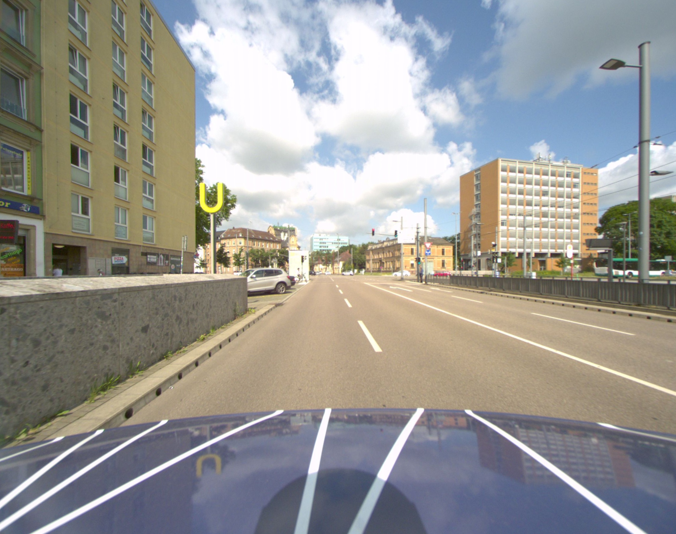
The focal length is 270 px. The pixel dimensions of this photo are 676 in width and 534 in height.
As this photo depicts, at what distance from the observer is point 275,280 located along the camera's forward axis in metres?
16.5

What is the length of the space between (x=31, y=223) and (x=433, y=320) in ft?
59.8

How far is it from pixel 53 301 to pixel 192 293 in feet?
8.38

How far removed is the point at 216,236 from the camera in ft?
129

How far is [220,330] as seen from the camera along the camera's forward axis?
6.79 meters

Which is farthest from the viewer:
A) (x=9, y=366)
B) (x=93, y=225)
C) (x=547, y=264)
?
(x=547, y=264)

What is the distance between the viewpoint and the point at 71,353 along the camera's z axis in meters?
2.78

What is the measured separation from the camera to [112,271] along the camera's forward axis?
1731 cm

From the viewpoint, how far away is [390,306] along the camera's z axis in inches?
450

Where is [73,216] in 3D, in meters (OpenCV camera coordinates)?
(-14.54, -2.78, 14.58)

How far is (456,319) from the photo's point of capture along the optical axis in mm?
8546

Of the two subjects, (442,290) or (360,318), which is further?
(442,290)

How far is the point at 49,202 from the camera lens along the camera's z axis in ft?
43.1

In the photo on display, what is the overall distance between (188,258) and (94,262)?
1124 centimetres

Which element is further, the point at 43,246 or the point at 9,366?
the point at 43,246

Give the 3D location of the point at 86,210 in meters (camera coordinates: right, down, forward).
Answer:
(-14.79, -3.32, 15.60)

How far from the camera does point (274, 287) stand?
16502 millimetres

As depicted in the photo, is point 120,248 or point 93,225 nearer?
point 93,225

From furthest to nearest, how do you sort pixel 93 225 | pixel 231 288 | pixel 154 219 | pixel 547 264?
pixel 547 264
pixel 154 219
pixel 93 225
pixel 231 288

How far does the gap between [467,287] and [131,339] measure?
70.6ft

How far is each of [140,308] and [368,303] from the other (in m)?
9.90

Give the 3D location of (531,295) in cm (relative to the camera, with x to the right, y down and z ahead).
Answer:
(999, 151, 1449)

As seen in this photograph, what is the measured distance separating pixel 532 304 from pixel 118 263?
954 inches
